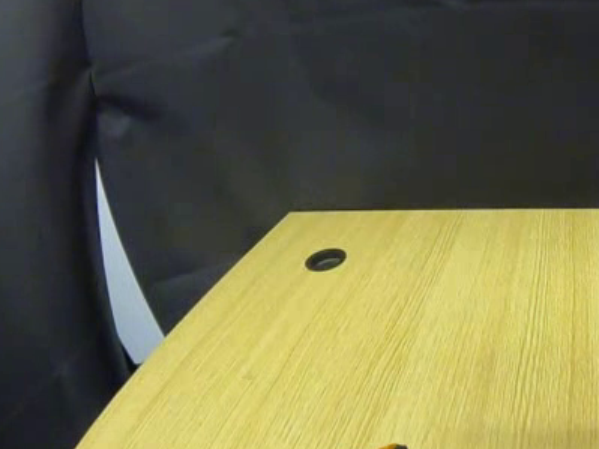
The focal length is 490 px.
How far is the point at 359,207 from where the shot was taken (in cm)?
79.4

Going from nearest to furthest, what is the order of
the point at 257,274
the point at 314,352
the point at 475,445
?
1. the point at 475,445
2. the point at 314,352
3. the point at 257,274

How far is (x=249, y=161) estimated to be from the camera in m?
0.821

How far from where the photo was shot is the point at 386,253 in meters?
0.668

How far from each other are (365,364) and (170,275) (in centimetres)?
63.9

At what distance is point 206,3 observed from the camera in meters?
0.702

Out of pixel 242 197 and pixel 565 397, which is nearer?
pixel 565 397

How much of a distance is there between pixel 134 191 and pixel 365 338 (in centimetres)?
65.1

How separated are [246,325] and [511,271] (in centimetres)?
34.3

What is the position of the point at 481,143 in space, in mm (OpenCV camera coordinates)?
(252, -134, 640)

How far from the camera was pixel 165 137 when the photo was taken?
0.866m

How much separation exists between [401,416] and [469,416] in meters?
0.061

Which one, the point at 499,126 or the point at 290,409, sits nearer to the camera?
the point at 290,409

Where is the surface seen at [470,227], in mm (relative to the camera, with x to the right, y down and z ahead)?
(249, 5, 670)

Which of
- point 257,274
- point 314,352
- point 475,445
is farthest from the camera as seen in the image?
point 257,274

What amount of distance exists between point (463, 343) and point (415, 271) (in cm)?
16.4

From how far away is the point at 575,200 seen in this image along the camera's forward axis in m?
0.614

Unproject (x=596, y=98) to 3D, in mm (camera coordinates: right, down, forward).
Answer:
(371, -199, 520)

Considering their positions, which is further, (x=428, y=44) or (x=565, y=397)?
(x=428, y=44)

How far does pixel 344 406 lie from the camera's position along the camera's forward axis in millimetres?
427

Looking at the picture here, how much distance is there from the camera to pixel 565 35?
19.52 inches

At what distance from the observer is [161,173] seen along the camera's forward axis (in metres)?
0.909

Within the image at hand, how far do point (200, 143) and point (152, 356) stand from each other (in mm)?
419
